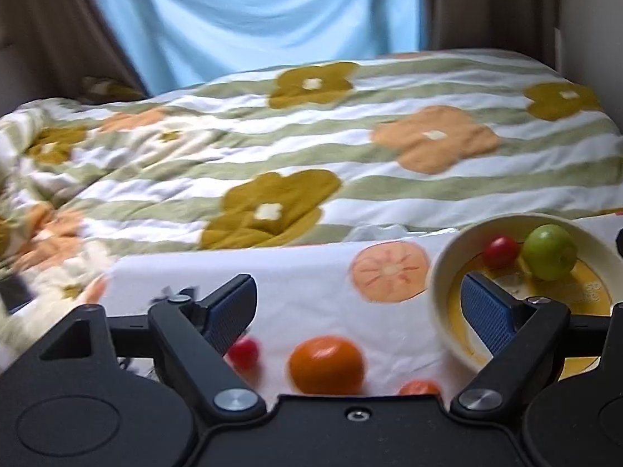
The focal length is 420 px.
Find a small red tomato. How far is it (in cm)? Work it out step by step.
Position in the image: (503, 249)
Opposite edges: (487, 266), (514, 240)
Apparent span = √((514 - 487)² + (266 - 240)²) = 37 px
Real span ≈ 3.6 cm
Distance from the camera = focal length × real span / apparent span = 420 × 3.6 / 37 = 40.9 cm
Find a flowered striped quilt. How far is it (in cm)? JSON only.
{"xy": [422, 141], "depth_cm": 91.7}
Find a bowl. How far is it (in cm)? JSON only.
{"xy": [602, 281], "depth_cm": 34.8}
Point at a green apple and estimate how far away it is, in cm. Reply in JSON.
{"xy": [549, 251], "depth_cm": 34.6}
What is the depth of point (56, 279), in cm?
69.3
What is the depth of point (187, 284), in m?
0.418
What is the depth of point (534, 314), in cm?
9.3
